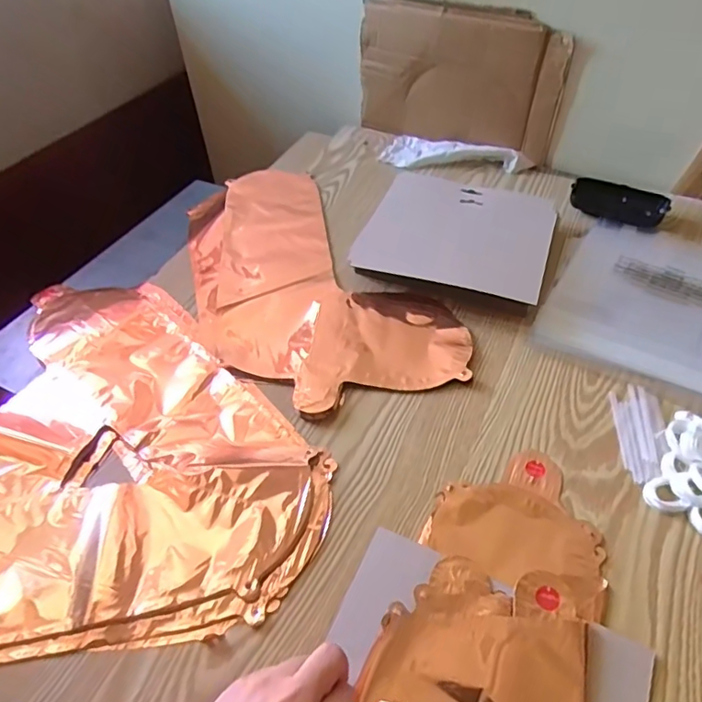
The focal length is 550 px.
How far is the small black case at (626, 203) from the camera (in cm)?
67.4
